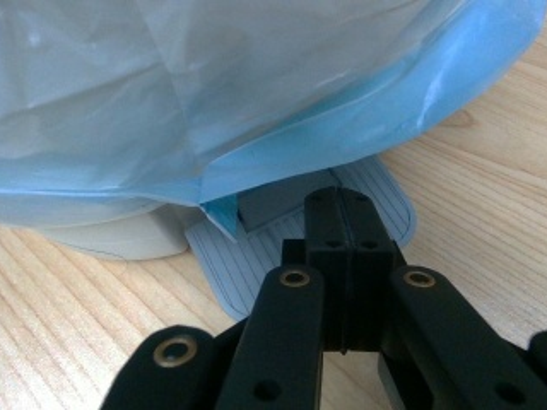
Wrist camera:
(1) how far the ribbed foot pedal located at (229, 270) from the point at (419, 96)
Report lengths in m. Write 'absent' for anything that's not in the picture.
Solution: Around 0.064 m, point to point.
(2) Estimate depth: the point at (144, 117). Report lengths in m.
Solution: The camera is 0.064 m from the point at (144, 117).
(3) How far is the white-blue plastic bag located at (192, 77) away from the point at (306, 48) in m? Write 'absent' for anything that's not in the picture.
Solution: It's about 0.020 m.
